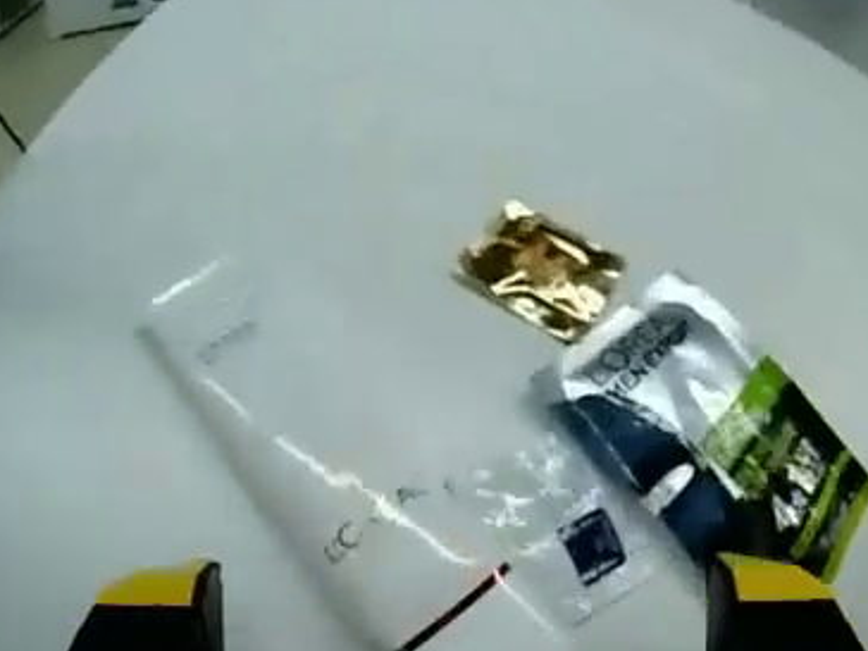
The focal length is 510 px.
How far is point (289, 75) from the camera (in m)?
0.28
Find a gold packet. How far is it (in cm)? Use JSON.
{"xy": [535, 265], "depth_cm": 22.1}
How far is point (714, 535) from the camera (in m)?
0.16
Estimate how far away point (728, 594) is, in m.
0.09
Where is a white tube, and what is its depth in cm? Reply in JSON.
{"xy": [308, 437], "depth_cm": 16.5}
